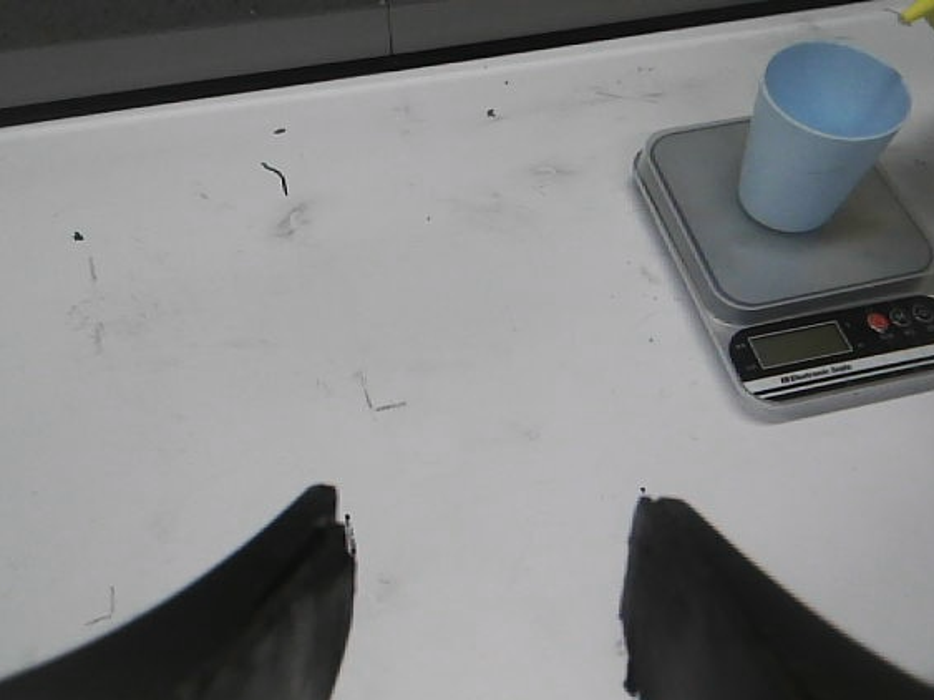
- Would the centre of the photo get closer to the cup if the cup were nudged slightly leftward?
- yes
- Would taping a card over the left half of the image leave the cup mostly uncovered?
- yes
